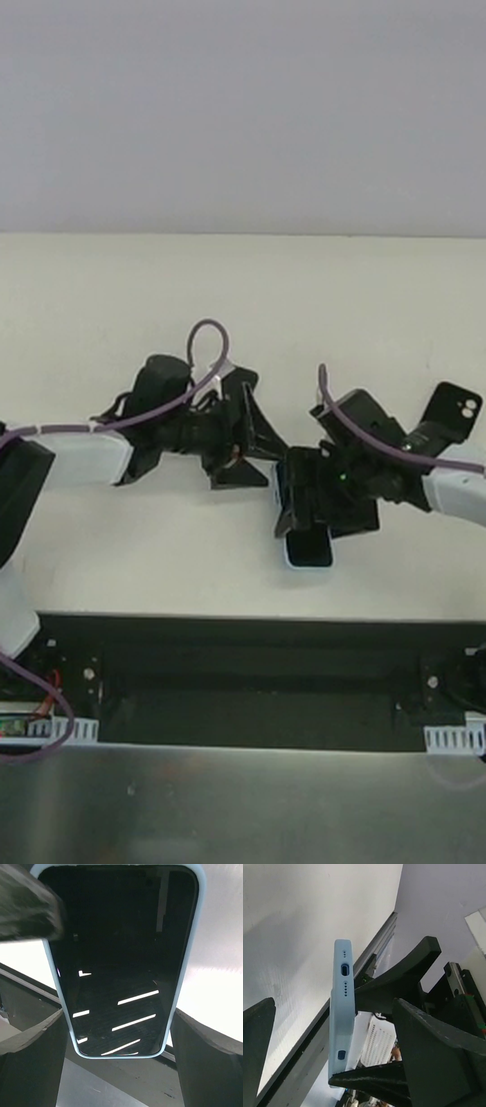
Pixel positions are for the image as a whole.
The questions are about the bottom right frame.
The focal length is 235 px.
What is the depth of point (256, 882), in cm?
16.6
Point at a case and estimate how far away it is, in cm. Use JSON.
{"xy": [342, 1002], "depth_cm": 14.6}
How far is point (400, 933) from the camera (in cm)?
74.5
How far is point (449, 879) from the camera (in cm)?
58.9
